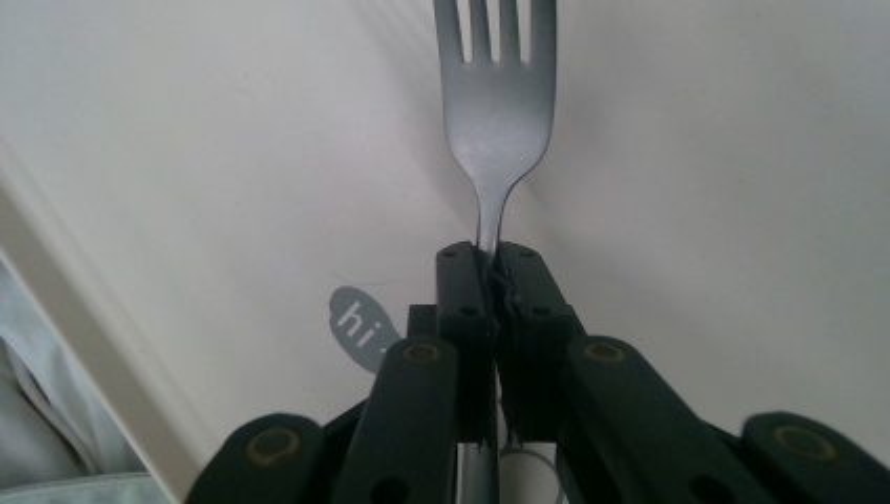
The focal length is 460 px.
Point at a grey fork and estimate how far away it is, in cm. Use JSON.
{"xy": [498, 93], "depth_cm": 9.1}
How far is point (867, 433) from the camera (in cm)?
10.9
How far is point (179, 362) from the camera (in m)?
0.155
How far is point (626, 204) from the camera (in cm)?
11.7
